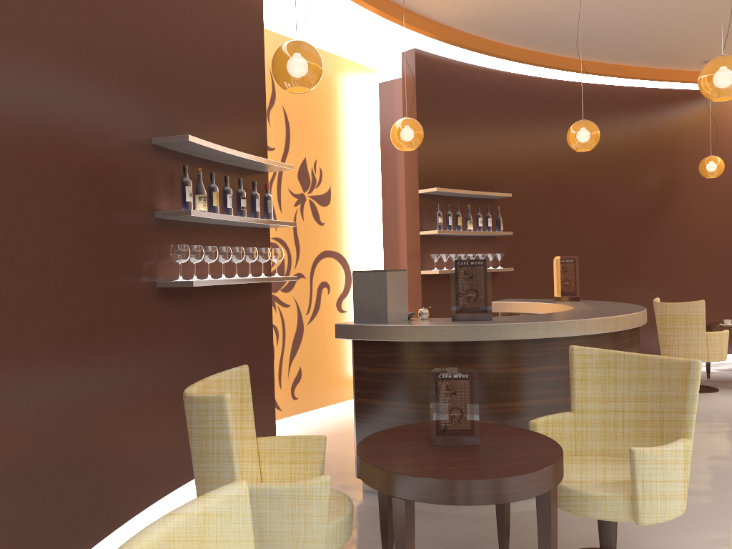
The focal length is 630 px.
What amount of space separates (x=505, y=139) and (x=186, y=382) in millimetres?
5144

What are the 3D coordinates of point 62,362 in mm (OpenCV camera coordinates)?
(-1414, 411, 2954)

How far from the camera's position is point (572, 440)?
128 inches

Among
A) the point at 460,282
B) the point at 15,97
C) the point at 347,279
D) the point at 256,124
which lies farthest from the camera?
the point at 347,279

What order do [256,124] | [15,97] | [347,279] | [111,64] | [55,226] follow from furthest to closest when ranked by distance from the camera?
[347,279], [256,124], [111,64], [55,226], [15,97]

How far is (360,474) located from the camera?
2.61m

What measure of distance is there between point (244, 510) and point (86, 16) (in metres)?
2.89

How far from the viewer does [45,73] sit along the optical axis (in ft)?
9.46

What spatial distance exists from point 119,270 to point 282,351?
293 centimetres

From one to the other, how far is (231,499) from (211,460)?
113 centimetres

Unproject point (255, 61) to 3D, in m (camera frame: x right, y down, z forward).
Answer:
(-0.87, -1.67, 4.97)

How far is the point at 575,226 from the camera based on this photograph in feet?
27.0

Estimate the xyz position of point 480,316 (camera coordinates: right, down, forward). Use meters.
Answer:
(0.73, 0.27, 4.04)

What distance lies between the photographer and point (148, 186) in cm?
377

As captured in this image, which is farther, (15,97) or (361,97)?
(361,97)

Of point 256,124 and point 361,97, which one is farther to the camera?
point 361,97

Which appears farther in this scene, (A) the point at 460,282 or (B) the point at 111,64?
(A) the point at 460,282

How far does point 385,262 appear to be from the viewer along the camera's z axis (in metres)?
8.06

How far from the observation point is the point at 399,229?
26.0 feet

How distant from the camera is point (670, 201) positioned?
8708mm

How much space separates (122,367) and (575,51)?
653 cm

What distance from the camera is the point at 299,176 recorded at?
6.46 meters

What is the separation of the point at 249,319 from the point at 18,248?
90.5 inches
